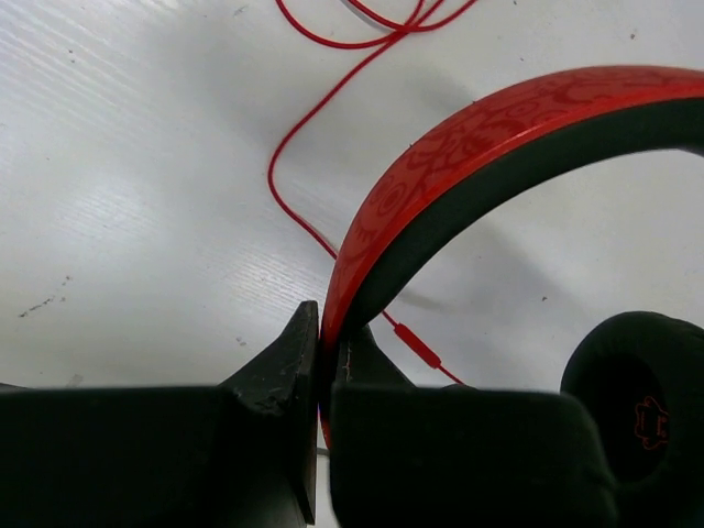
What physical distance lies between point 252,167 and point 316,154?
0.131 ft

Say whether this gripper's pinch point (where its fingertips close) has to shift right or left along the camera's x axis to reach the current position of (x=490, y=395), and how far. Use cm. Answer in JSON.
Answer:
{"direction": "right", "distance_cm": 1.7}

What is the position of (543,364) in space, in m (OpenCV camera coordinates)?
(0.200, 0.101, 0.449)

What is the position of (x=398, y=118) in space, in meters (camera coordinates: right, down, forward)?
(0.030, -0.095, 0.274)

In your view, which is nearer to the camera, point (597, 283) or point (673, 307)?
point (597, 283)

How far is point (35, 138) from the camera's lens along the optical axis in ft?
0.71

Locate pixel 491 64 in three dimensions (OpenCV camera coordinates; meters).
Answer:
(0.090, -0.131, 0.277)

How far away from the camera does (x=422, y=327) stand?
36.7 cm

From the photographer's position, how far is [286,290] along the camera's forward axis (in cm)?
30.7

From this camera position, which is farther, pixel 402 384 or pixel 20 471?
pixel 402 384

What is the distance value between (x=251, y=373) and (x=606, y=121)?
8.9cm

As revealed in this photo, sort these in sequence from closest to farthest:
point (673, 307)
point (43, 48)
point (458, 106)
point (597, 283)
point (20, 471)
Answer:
1. point (20, 471)
2. point (43, 48)
3. point (458, 106)
4. point (597, 283)
5. point (673, 307)

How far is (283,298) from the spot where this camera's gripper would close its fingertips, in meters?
0.17

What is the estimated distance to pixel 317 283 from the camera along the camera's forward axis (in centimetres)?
31.2

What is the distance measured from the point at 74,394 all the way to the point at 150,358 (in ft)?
0.97

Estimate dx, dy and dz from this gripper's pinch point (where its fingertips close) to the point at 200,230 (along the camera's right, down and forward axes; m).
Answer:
(-0.088, -0.040, 0.118)

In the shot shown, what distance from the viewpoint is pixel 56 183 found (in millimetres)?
230

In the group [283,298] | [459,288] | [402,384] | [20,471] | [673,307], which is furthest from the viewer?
[673,307]

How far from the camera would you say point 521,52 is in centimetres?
28.0

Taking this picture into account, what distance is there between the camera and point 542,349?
1.430 ft

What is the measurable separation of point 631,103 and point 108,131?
236mm

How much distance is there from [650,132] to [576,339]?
1.339 ft

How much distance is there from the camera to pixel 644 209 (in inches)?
15.25

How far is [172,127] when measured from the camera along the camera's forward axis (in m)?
0.23

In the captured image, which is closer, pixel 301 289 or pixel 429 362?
pixel 301 289

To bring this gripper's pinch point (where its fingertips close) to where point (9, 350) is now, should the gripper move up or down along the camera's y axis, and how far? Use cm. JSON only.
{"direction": "down", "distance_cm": 3.4}
